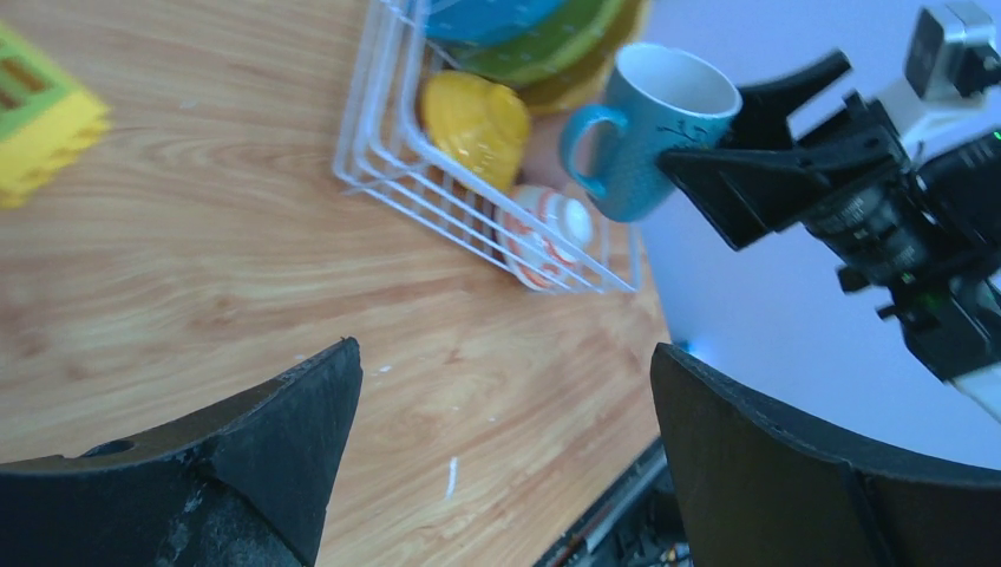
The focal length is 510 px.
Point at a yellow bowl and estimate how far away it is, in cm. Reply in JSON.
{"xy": [473, 112], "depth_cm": 44.8}
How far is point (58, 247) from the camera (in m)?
0.25
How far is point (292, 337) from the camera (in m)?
0.34
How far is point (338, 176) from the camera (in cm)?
39.7
